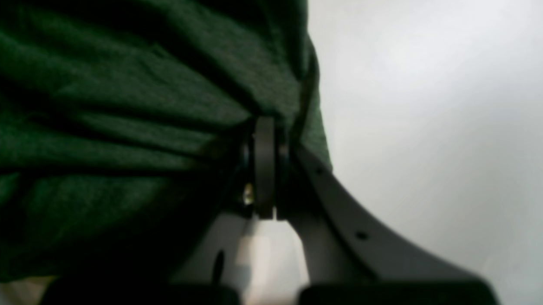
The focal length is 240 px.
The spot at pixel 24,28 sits 4 inches from the camera.
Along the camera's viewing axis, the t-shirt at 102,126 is 4 inches out.
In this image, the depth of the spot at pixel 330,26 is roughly 5 inches.
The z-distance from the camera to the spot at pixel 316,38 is 5 inches.
